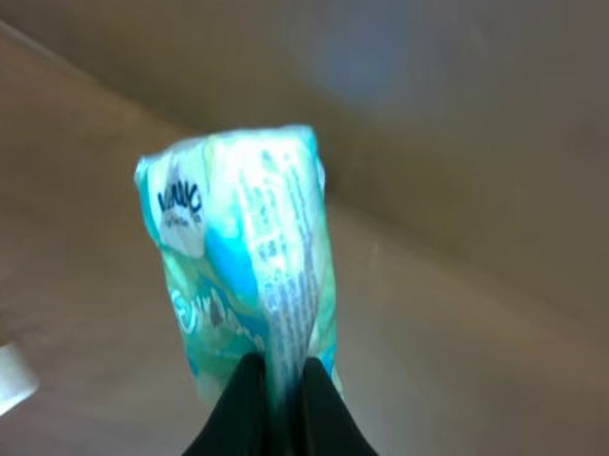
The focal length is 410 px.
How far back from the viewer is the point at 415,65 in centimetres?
30.0

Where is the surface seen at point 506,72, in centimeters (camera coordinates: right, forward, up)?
(13.4, 27.4, 10.3)

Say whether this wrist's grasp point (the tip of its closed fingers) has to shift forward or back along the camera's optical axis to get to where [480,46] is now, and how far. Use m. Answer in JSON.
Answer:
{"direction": "forward", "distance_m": 0.175}

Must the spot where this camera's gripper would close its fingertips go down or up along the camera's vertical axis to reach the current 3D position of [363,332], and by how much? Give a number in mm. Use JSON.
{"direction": "down", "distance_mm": 61}

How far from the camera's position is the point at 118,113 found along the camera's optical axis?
0.45 m

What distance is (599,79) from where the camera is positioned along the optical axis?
0.830 feet

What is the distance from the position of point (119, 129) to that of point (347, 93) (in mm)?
253

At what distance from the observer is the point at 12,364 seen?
1.010 feet

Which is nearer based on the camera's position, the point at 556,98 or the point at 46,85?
the point at 556,98

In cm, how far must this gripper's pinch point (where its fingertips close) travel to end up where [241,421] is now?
3.2

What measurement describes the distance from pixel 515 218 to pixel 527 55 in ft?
0.50

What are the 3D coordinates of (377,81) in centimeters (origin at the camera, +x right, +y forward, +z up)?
(5.7, 32.4, 11.5)

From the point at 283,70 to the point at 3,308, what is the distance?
30.9cm

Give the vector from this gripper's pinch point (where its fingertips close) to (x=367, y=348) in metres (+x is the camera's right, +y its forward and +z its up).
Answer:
(0.059, 0.275, -0.074)

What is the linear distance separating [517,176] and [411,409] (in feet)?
0.69

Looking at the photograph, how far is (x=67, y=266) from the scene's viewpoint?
0.36 m

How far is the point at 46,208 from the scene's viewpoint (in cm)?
38.0

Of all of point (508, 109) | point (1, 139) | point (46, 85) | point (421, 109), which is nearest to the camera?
point (508, 109)

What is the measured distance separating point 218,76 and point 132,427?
0.32 meters

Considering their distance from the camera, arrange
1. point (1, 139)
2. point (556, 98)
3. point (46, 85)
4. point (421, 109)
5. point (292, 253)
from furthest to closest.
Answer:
1. point (46, 85)
2. point (1, 139)
3. point (421, 109)
4. point (556, 98)
5. point (292, 253)

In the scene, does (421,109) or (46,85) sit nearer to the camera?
(421,109)

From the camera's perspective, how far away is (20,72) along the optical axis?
45.4cm

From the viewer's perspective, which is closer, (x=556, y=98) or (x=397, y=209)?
(x=556, y=98)

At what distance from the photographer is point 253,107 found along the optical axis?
41.2 centimetres

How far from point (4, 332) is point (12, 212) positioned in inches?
4.53

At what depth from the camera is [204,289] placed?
96 mm

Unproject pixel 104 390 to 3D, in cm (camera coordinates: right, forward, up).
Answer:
(-15.5, 31.5, -12.7)
